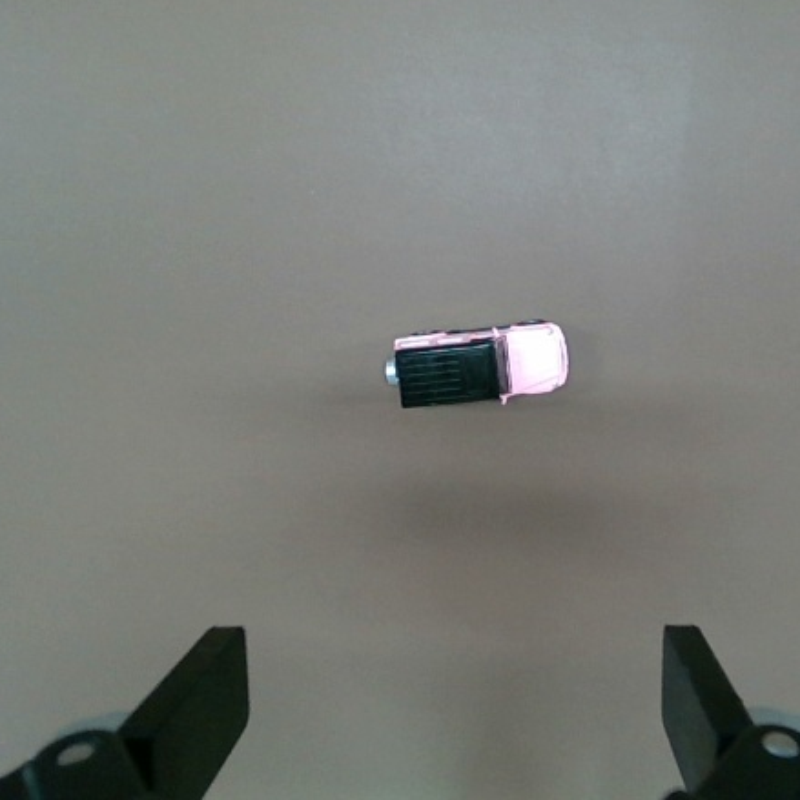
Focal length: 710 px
Your fingertips get to the toy seen at x=441, y=367 if you move the hand 3.2 cm left, 3.5 cm up and 33.4 cm forward.
